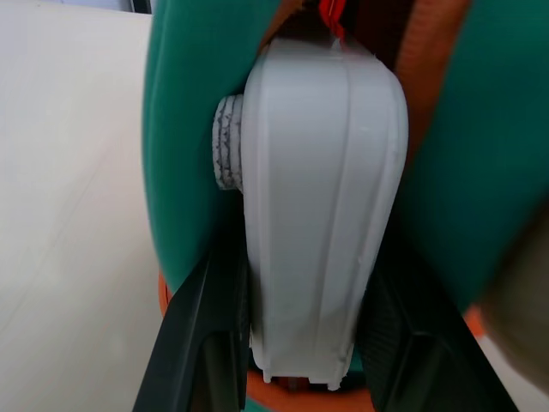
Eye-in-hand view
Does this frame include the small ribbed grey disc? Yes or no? yes
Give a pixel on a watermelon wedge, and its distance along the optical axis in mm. no watermelon wedge visible
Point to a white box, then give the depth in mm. (322, 215), 57 millimeters
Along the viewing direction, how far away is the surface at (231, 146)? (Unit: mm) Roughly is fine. about 60 millimeters
